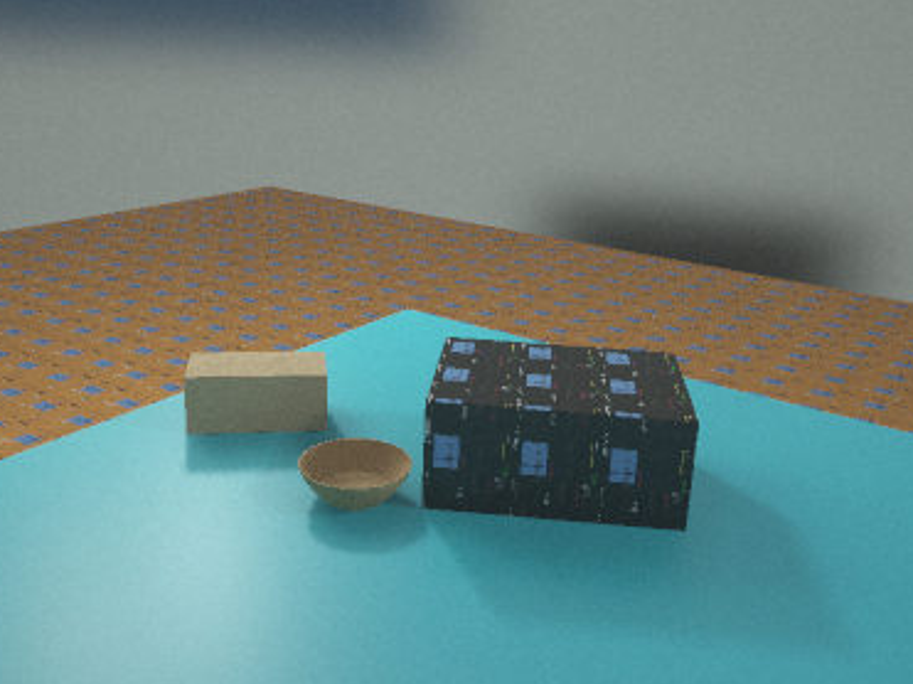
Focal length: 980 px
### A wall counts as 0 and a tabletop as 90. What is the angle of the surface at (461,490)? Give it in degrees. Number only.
0

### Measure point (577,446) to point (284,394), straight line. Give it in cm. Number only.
36

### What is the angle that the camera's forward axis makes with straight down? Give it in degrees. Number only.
71

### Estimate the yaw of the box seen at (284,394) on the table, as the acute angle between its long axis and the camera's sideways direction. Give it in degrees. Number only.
9

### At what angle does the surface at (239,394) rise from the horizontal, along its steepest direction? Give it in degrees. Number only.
90

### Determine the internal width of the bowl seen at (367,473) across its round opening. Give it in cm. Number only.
11

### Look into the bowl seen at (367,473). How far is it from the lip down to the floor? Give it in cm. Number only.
3

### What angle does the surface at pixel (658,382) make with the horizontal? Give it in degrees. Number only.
0

